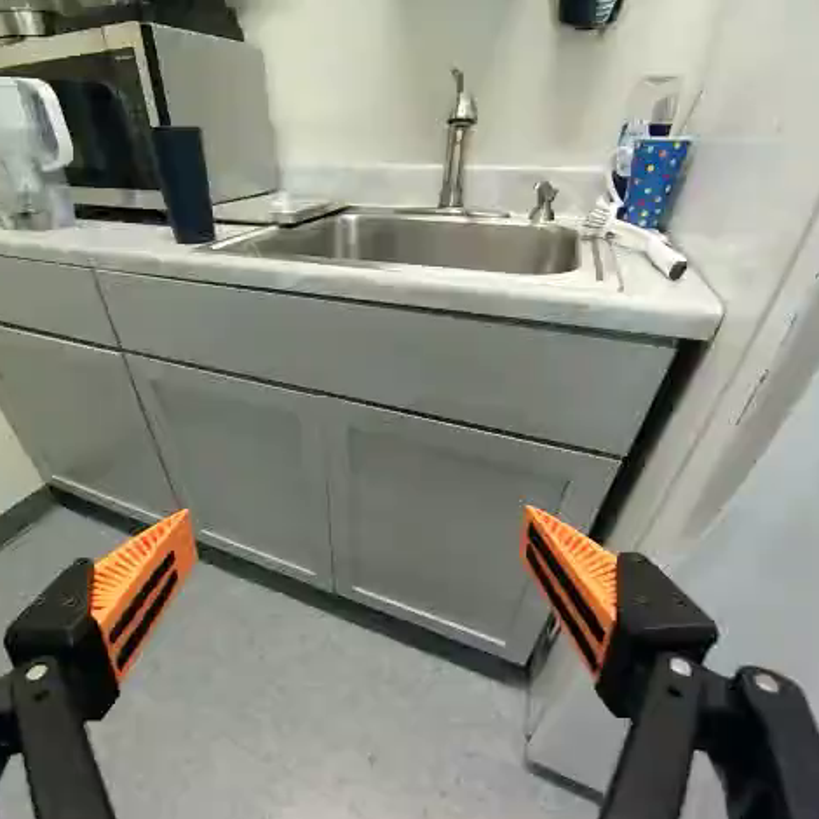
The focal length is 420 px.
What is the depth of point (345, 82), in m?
0.931
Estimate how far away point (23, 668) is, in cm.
10.2
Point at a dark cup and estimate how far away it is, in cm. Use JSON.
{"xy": [176, 145], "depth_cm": 64.1}
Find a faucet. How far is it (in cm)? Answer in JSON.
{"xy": [544, 192], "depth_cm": 80.5}
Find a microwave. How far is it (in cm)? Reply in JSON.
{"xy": [126, 79], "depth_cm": 72.7}
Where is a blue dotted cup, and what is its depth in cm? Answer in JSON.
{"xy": [657, 157], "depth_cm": 68.1}
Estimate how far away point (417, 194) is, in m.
0.972
